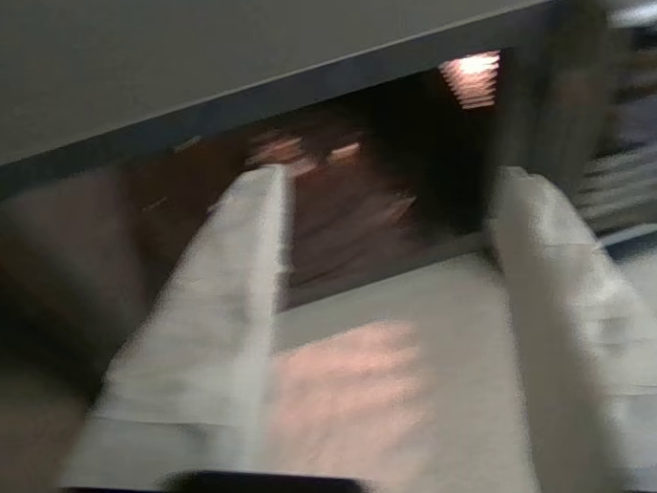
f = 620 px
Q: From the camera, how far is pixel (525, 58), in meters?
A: About 0.365 meters.
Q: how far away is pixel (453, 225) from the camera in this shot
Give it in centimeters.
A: About 54.7 centimeters.
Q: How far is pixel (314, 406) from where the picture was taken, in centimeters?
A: About 52.4 centimeters.
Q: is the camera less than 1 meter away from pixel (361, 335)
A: Yes.
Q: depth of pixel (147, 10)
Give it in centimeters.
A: About 38.5 centimeters.
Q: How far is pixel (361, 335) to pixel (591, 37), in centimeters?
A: About 31.2 centimeters.
